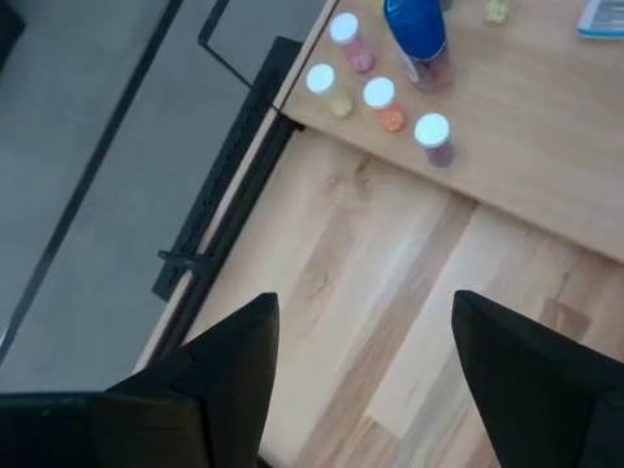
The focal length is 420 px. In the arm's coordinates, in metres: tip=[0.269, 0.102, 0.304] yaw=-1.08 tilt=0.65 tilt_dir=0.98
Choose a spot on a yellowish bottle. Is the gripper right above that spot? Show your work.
Yellowish bottle: at (320, 79)
Going straight down, the gripper lands at: (452, 325)
Gap right in the picture ≈ -0.091 m
Gap up in the picture ≈ 0.210 m
Picture right, in the arm's axes = (cos(yaw), sin(yaw)) = (cos(-1.08), sin(-1.08)) = (0.471, -0.882)
Picture up, in the arm's axes = (-sin(yaw), cos(yaw)) = (0.882, 0.471)
Move = gap right × picture right + gap up × picture up = -0.091 × (0.471, -0.882) + 0.210 × (0.882, 0.471) = (0.142, 0.179) m
New position = tip + move = (0.269, 0.102) + (0.142, 0.179) = (0.411, 0.281) m
Length of the move = √(0.142² + 0.179²) = 0.228 m
Lined up (within 0.02 m)? 0.228 ≥ 0.02, so no
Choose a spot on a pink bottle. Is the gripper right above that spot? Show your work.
Pink bottle: at (343, 30)
Going straight down, the gripper lands at: (452, 325)
Gap right in the picture ≈ -0.068 m
Gap up in the picture ≈ 0.252 m
Picture right, in the arm's axes = (cos(yaw), sin(yaw)) = (cos(-1.08), sin(-1.08)) = (0.471, -0.882)
Picture up, in the arm's axes = (-sin(yaw), cos(yaw)) = (0.882, 0.471)
Move = gap right × picture right + gap up × picture up = -0.068 × (0.471, -0.882) + 0.252 × (0.882, 0.471) = (0.190, 0.179) m
New position = tip + move = (0.269, 0.102) + (0.190, 0.179) = (0.459, 0.281) m
Length of the move = √(0.190² + 0.179²) = 0.261 m
Lined up (within 0.02 m)? 0.261 ≥ 0.02, so no
